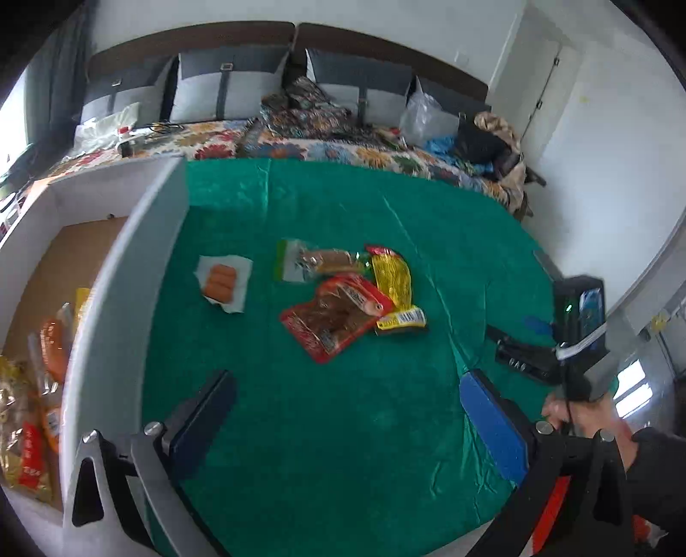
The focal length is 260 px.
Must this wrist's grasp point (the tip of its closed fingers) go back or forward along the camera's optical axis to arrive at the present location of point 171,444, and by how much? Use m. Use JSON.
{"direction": "back", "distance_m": 0.074}

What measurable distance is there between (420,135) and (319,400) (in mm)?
1381

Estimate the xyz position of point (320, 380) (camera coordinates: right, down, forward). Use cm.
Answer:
(-2.7, 8.8, 26.0)

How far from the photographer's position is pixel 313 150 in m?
0.830

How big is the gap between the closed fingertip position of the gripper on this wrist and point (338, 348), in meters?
0.159

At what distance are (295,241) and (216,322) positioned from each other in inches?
6.78

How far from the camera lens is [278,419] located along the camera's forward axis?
224 mm

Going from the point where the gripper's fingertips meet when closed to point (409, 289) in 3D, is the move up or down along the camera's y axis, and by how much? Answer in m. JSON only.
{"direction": "up", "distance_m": 0.042}

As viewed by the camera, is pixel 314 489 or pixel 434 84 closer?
pixel 314 489

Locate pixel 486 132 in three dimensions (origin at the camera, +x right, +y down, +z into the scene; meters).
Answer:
(0.776, -0.898, 1.107)

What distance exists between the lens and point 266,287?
32.1cm

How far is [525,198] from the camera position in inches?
45.38

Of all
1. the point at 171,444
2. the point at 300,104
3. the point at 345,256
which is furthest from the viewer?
the point at 300,104

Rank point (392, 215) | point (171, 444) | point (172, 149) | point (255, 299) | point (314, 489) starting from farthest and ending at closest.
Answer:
point (172, 149) → point (392, 215) → point (255, 299) → point (314, 489) → point (171, 444)

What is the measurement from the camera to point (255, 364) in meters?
0.254

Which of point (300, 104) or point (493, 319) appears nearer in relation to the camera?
point (493, 319)

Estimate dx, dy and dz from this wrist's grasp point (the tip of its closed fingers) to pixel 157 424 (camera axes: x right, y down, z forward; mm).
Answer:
(-62, 9, -68)

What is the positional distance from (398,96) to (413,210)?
1.021m

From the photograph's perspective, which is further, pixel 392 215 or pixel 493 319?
pixel 392 215

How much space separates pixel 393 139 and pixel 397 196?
71.1cm

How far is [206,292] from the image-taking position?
0.901 feet

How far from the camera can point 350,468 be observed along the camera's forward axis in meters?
0.207

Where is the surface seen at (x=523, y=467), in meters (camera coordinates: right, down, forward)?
(0.051, 0.050, 0.051)

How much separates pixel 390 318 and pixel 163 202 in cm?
33.8

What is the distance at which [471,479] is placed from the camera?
8.37 inches

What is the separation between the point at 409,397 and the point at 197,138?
1084 mm

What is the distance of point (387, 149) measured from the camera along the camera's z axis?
1012 mm
